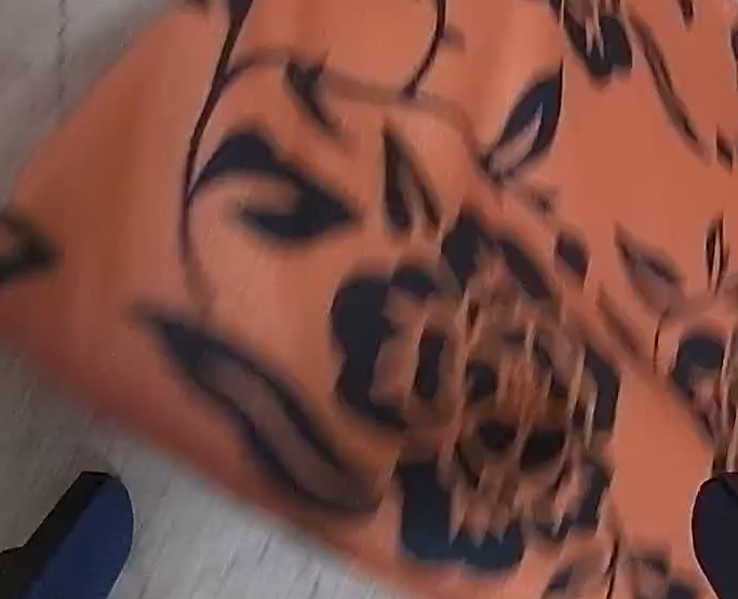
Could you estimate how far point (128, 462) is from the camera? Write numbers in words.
eleven centimetres
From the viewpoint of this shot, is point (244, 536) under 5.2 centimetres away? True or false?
false
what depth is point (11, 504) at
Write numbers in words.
ten centimetres
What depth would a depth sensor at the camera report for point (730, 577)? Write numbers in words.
nine centimetres
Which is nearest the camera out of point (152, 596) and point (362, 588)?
point (152, 596)
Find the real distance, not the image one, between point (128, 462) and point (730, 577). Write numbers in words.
ten centimetres
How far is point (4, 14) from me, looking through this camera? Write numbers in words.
eleven centimetres
